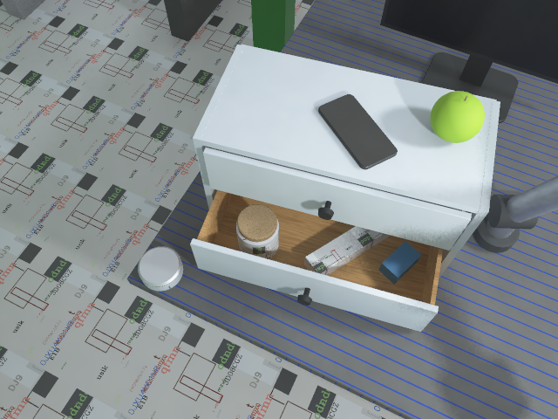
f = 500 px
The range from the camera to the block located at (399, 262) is 98 centimeters.
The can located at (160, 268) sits 99 centimeters from the camera.
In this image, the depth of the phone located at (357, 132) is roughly 84 centimeters.
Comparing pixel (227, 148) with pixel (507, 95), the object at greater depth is pixel (507, 95).
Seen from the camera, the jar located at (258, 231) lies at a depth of 93 centimeters.
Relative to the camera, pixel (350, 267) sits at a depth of 101 centimeters.
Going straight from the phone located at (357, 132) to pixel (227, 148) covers 22 centimeters.
